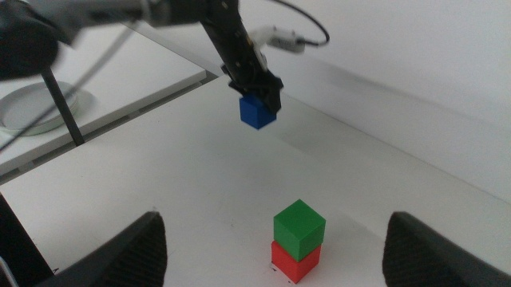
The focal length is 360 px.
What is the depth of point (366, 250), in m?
0.566
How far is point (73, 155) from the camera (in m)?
0.751
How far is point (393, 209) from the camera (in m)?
0.632
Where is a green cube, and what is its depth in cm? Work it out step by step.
Position in the image: (299, 223)
Edge pixels: (281, 246), (315, 212)
Size in pixels = √((315 − 281)² + (246 − 212)²) = 48 px
True size ≈ 6.6 cm
Distance from the camera = focal length × true size ÷ size in pixels = 360 × 6.6 ÷ 48 = 49.5 cm
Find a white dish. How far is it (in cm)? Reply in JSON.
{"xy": [29, 100], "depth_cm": 86.6}
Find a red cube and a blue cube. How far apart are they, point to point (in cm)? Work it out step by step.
Red cube: pixel (295, 269), depth ≈ 50.1 cm
Blue cube: pixel (256, 115), depth ≈ 63.8 cm
Gap in the image plane ≈ 23.2 cm
Depth gap = 63.8 − 50.1 = 13.7 cm
Distance = √(gap in the image plane² + depth gap²) = √(23.2² + 13.7²) = 26.9 cm
